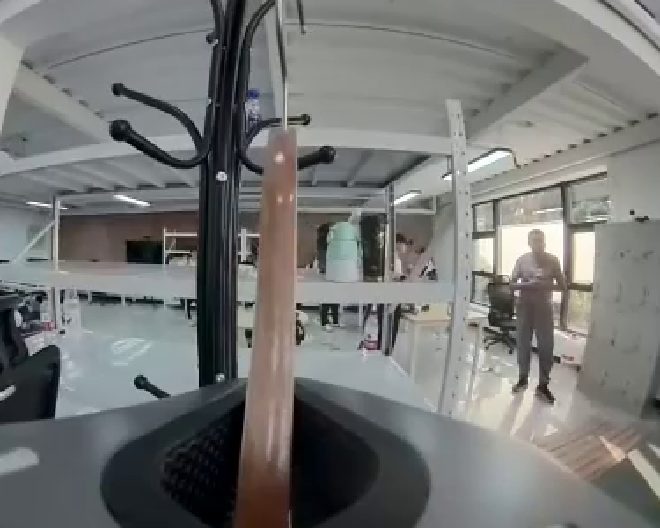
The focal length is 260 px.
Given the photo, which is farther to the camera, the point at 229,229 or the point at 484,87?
the point at 484,87

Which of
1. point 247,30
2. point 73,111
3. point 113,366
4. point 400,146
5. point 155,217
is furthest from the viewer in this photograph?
point 155,217

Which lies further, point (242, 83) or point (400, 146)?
point (400, 146)

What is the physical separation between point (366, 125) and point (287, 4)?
176.5 cm

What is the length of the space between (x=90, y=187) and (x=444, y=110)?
2.932 meters

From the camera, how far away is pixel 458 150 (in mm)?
738

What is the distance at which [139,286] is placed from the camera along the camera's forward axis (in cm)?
62.8

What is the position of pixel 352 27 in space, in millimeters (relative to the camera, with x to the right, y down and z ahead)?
(197, -1420, 1290)

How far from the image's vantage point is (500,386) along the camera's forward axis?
2781 mm

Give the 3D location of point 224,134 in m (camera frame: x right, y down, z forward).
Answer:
(-0.121, -0.153, 0.275)

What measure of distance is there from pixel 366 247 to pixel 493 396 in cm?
286.6

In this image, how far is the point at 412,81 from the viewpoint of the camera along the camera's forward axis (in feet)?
6.197

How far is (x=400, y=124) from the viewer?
8.689 ft

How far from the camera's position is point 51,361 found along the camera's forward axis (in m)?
0.390

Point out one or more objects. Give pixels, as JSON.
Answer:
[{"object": "hanger", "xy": [270, 300]}]

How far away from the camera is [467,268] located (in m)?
0.757

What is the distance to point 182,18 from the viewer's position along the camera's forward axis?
40.30 inches

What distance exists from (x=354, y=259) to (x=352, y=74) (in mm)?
1774
